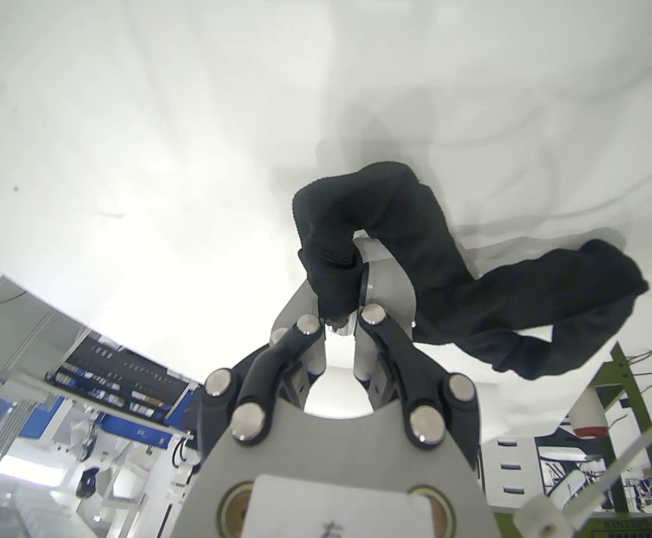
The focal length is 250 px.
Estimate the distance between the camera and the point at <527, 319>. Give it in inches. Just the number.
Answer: 5.6
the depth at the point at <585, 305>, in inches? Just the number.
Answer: 5.2
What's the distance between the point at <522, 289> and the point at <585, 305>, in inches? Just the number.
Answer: 1.3
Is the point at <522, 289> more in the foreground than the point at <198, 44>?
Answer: no
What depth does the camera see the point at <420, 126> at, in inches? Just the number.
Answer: 4.7
